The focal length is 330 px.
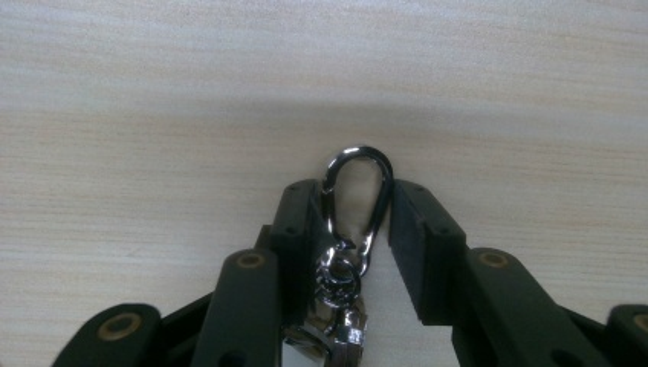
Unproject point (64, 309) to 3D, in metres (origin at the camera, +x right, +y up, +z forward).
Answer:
(-0.093, -0.045, 0.119)

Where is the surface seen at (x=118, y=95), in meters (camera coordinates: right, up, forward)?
(-0.060, 0.026, 0.097)

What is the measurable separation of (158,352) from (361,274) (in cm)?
5.7

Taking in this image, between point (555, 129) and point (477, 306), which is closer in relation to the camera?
point (477, 306)

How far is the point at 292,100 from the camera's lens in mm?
98

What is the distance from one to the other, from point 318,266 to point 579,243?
9.0 cm

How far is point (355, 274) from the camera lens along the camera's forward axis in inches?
3.64

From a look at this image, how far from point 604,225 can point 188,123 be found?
0.138m

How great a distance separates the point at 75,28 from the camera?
9.2 cm

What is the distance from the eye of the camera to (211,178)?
10.5cm

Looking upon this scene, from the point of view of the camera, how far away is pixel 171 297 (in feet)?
0.387

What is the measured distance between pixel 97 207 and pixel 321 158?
0.075 meters

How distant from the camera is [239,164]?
103mm

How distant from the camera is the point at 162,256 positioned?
113 mm

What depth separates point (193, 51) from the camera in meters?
0.093

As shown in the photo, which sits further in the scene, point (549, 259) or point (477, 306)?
point (549, 259)

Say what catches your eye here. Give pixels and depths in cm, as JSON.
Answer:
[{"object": "silver clasp", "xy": [356, 207], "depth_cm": 10.1}]
